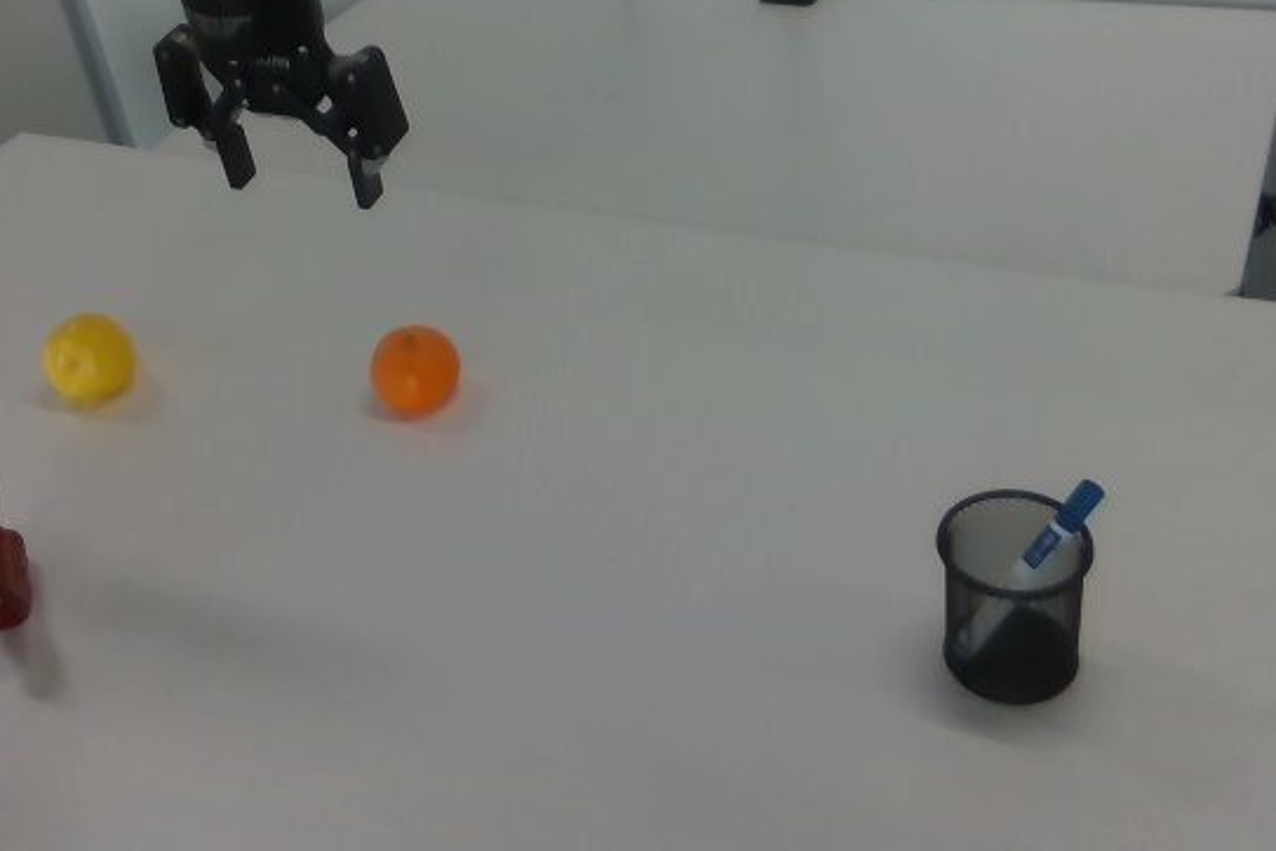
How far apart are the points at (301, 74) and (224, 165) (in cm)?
10.8
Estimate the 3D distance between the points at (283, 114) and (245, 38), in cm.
6.9
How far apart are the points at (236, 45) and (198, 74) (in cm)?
9.4
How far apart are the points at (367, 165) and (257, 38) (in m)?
0.106
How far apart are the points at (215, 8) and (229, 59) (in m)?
0.032
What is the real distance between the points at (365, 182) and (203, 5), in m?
0.145
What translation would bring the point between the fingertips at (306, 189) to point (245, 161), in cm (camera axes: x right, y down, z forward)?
-4.1, -1.9, 0.9
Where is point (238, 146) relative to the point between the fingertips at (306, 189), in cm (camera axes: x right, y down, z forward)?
-4.3, -2.7, 0.0
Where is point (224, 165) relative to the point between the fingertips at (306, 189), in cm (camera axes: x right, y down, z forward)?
-5.1, -1.5, -0.3
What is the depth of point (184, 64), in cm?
85.7
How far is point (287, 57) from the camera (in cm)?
81.7
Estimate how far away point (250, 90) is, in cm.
84.5
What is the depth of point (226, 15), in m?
0.779
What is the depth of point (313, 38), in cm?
81.2
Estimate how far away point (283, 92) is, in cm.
82.5
